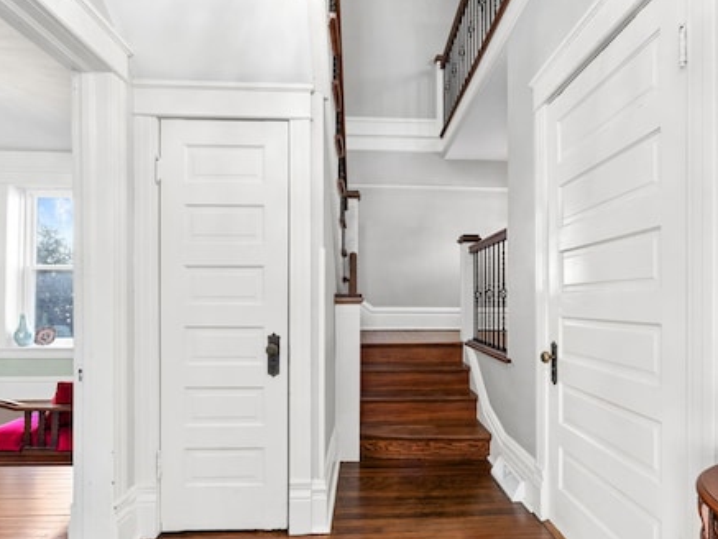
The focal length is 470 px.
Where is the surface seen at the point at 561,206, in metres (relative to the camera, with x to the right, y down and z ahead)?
(0.94, -0.29, 2.14)

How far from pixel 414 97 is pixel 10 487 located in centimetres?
494

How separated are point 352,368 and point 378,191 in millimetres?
2704

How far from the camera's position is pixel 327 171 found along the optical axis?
299cm

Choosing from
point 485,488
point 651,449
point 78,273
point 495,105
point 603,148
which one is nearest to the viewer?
point 651,449

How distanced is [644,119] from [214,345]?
2023 mm

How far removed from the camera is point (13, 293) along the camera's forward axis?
17.3ft

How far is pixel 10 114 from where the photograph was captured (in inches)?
167

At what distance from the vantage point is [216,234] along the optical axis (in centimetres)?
235

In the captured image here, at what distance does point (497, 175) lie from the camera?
5.37 metres

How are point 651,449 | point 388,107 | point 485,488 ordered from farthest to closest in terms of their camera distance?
point 388,107
point 485,488
point 651,449

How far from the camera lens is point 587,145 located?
1.90m

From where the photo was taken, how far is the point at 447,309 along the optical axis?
530 cm

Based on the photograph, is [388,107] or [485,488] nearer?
[485,488]

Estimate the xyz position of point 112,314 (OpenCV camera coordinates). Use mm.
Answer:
(-1064, 200, 2118)

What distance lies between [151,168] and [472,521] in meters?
2.32

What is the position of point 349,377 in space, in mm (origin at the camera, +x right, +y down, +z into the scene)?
(-58, 720, 3131)

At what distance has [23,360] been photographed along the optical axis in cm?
520

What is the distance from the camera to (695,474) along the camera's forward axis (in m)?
1.26

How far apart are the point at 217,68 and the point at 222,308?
1137 millimetres

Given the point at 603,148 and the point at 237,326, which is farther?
the point at 237,326

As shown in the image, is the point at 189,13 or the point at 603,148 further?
the point at 189,13

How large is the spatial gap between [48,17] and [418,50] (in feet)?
14.3
